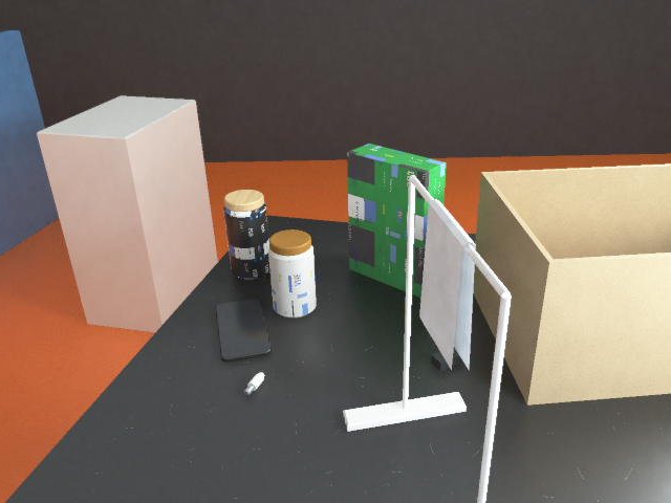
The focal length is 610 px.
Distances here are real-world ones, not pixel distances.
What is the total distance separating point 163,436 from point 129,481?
0.241 ft

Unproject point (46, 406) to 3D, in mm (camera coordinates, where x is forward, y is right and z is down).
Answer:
(1975, -900, 484)

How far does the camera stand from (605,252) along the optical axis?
1049mm

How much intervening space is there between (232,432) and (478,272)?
1.570 feet

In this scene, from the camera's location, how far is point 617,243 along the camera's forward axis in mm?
1042

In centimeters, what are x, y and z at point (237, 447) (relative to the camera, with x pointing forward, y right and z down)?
(76.8, -12.1, 24.4)

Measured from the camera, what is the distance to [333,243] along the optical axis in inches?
49.07

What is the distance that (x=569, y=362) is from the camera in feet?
2.566

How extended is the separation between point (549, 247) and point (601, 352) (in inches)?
11.63

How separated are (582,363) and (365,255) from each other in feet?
1.451

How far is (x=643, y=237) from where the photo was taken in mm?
1040

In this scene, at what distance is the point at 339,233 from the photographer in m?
1.288

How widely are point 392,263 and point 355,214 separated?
0.357 ft

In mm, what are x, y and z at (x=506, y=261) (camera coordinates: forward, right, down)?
(867, 246, 14)

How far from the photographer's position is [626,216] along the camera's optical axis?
101.8cm

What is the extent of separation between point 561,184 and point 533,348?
331 millimetres

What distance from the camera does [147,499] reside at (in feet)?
2.317

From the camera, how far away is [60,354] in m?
2.207
